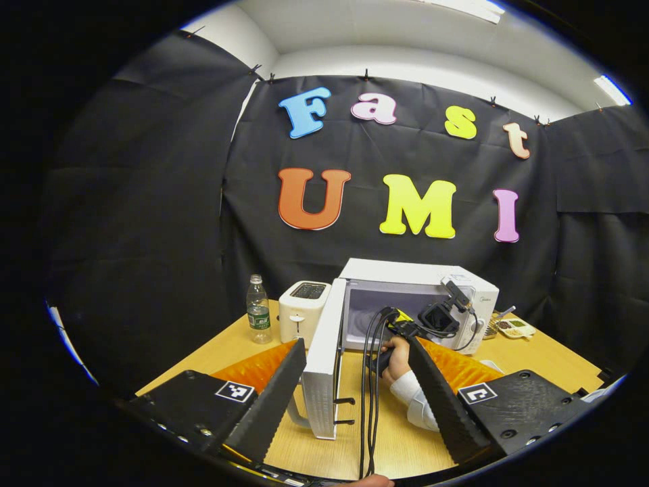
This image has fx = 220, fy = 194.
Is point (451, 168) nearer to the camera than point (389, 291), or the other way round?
point (389, 291)
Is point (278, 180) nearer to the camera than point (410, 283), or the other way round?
point (410, 283)
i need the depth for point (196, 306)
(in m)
0.813
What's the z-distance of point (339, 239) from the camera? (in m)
0.878
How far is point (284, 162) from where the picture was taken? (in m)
0.878
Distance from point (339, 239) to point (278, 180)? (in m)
0.392
